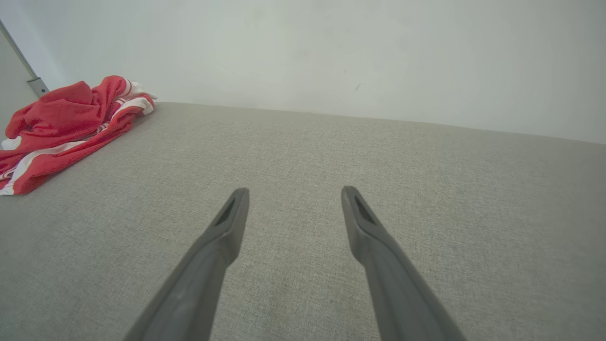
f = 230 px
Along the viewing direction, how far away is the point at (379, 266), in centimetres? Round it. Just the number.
7

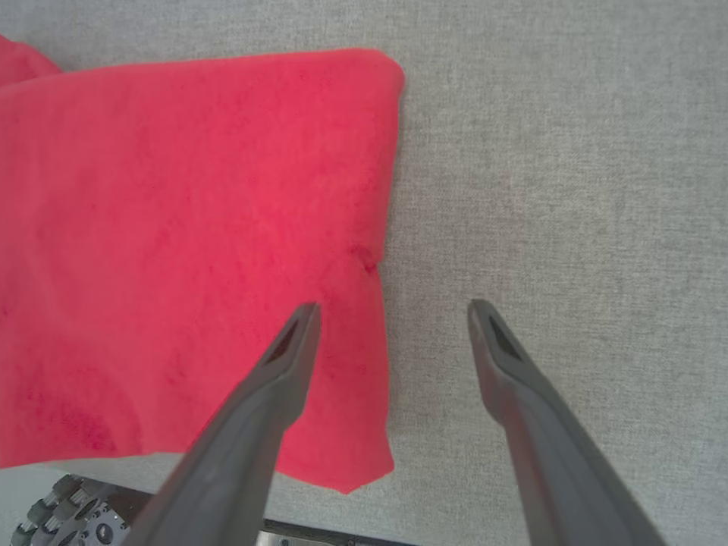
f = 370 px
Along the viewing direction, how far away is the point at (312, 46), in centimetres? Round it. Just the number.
16

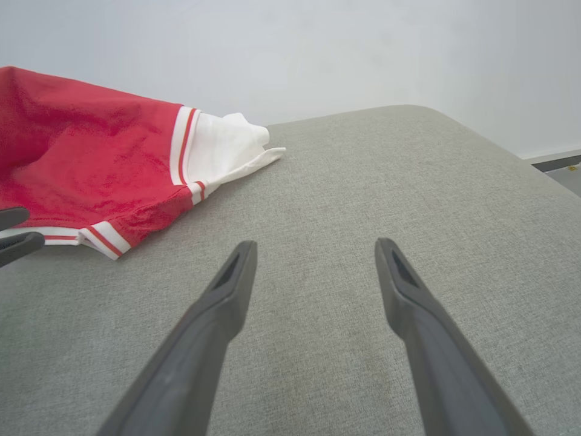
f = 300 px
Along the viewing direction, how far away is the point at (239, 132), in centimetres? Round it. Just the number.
32

